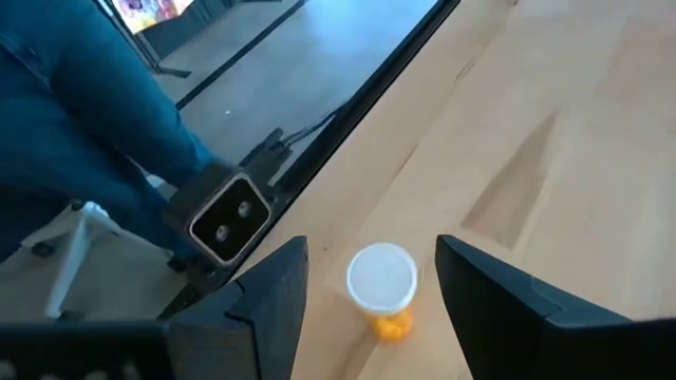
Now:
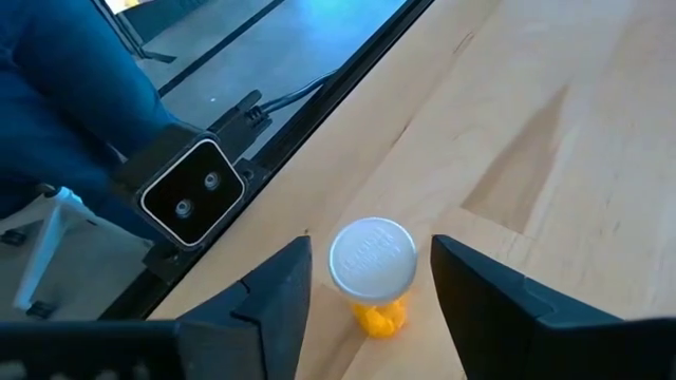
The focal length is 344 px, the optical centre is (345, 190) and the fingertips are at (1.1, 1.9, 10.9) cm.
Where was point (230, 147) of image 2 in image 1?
[258, 177]
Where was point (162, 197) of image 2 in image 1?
[205, 225]
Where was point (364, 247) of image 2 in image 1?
[375, 268]
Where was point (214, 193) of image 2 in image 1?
[246, 219]
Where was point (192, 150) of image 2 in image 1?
[229, 185]
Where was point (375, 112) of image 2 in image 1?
[384, 139]
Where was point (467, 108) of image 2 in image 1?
[466, 135]
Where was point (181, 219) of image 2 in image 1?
[219, 241]
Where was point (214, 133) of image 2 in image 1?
[246, 168]
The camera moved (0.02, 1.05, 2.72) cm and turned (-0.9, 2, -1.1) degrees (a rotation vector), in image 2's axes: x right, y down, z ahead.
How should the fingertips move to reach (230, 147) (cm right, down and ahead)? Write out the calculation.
In image 1: (258, 177)
Lens distortion: small
With the camera's turn undone = (258, 177) rotated by (0.9, -2, 1.1) degrees = (245, 170)
Disparity in y = 170 − 147 = 23 px
Pixels from centre = 170 − 190 = -20 px
Depth = (focal length × move down − pixels from centre × move ahead) ÷ disparity = (344 × 1.05 − (-20) × 2.72) ÷ 23 = (361.2 − (-54.4)) ÷ 23 = 415.6 ÷ 23 = 18.1 cm
Right of the camera = (x − centre x) × depth ÷ focal length = (230 − 345) × 18.1 ÷ 344 = -6.1 cm
Down from the camera = (y − centre y) × depth ÷ focal length = (147 − 190) × 18.1 ÷ 344 = -2.3 cm
Offset = (right, down, depth) − fingertips = (-6.1, -2.3, 18.1) − (1.1, 1.9, 10.9) = (-7.2, -4.2, 7.2) cm
Would the fingertips close on that exact spot? no
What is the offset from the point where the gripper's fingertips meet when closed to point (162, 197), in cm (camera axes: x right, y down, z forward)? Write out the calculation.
In image 1: (205, 225)
Lens distortion: small
With the camera's turn undone = (205, 225) rotated by (0.9, -2, 1.1) degrees = (190, 217)
Disparity in x = 190 − 162 = 28 px
Pixels from centre = 190 − 345 = -155 px
Depth = (focal length × move right − pixels from centre × move ahead) ÷ disparity = (344 × 0.02 − (-155) × 2.72) ÷ 28 = (6.88 − (-421.6)) ÷ 28 = 428.48 ÷ 28 = 15.3 cm
Right of the camera = (x − centre x) × depth ÷ focal length = (162 − 345) × 15.3 ÷ 344 = -8.1 cm
Down from the camera = (y − centre y) × depth ÷ focal length = (197 − 190) × 15.3 ÷ 344 = 0.3 cm
Offset = (right, down, depth) − fingertips = (-8.1, 0.3, 15.3) − (1.1, 1.9, 10.9) = (-9.2, -1.6, 4.4) cm
Would the fingertips close on that exact spot? no
